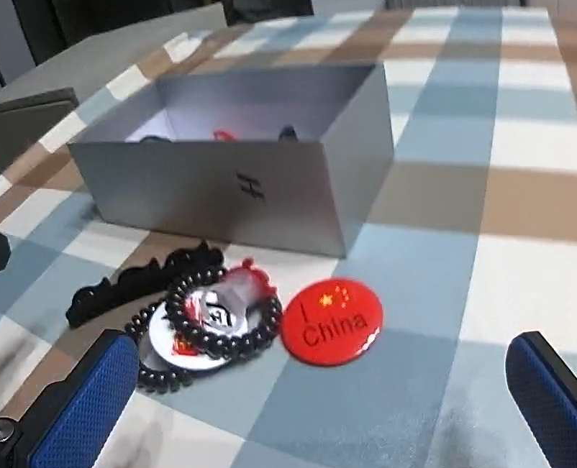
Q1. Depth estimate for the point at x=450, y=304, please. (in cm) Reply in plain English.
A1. Measured from the camera, the point at x=450, y=304 is 17.5 centimetres away.

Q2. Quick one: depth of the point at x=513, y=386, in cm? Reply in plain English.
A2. The distance from the camera to the point at x=513, y=386 is 10.1 centimetres.

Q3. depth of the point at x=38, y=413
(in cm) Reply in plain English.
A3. The distance from the camera to the point at x=38, y=413 is 7.5 centimetres.

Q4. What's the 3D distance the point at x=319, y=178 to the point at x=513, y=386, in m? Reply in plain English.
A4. The estimated distance from the point at x=513, y=386 to the point at x=319, y=178 is 0.116 metres.

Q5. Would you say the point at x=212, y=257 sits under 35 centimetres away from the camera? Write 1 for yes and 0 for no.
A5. 1

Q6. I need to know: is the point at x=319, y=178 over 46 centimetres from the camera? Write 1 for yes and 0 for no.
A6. 0

